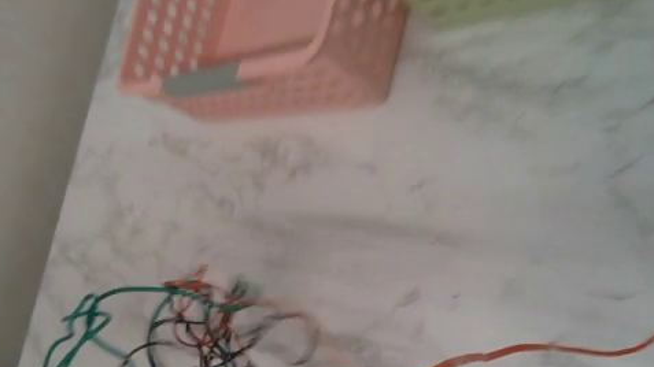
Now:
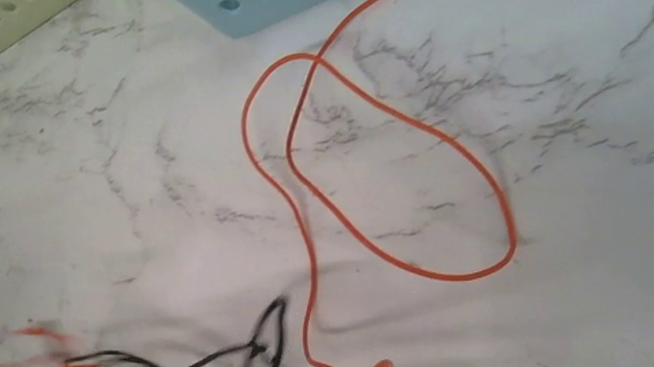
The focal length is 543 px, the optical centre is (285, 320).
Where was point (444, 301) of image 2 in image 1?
out of view
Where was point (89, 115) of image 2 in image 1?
[598, 119]
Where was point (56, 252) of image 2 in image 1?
[510, 241]
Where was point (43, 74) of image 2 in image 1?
[536, 60]
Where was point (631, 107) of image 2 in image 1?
out of view
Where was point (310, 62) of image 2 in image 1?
out of view
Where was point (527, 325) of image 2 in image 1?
out of view
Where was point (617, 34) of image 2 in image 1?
out of view
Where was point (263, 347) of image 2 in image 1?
out of view
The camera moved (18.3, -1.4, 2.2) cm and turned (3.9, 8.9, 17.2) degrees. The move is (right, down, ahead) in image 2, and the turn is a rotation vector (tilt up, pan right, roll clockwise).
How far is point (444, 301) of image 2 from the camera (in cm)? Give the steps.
Match in image 1: out of view, so can't triangulate
Depth by eye ~ 17.8 cm
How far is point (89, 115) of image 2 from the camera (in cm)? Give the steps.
Match in image 1: (598, 119)
Lens distortion: small
Corrected for the turn = (598, 119) rotated by (-3.9, -8.9, -17.2) degrees = (429, 107)
Shift in x = 429 - 89 = 340 px
Pixels from centre = 429 - 285 = 144 px
Depth = (focal length * move right - pixels from centre * move ahead) / shift = (543 * 18.3 - 144 * 2.2) / 340 = (9936.9 - 316.8) / 340 = 9620.1 / 340 = 28.3 cm
